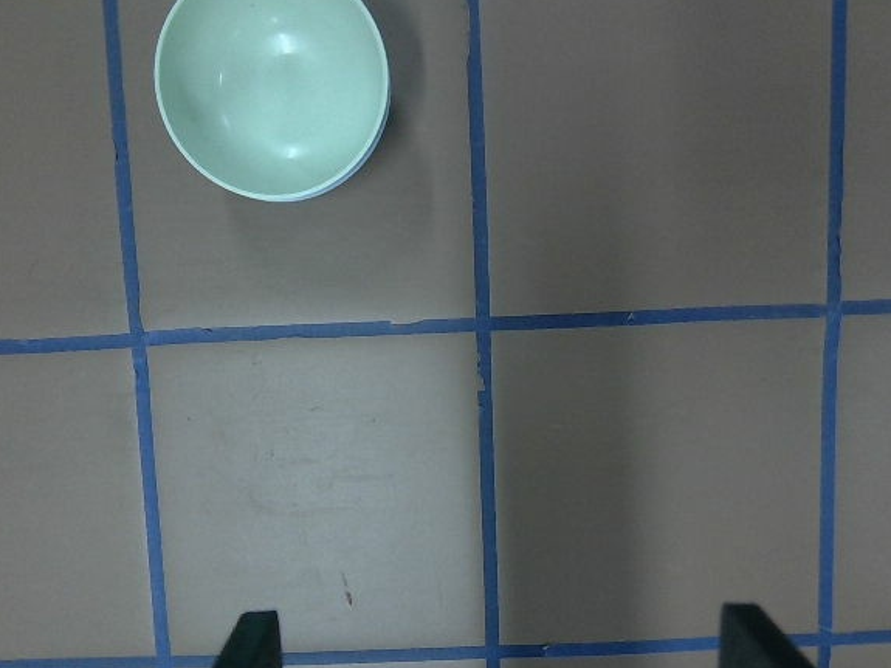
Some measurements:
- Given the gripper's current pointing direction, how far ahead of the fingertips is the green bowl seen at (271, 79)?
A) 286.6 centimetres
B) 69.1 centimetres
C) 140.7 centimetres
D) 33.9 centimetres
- D)
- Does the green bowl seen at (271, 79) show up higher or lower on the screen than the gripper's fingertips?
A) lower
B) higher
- B)
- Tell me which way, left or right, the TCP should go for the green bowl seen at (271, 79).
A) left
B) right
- A)
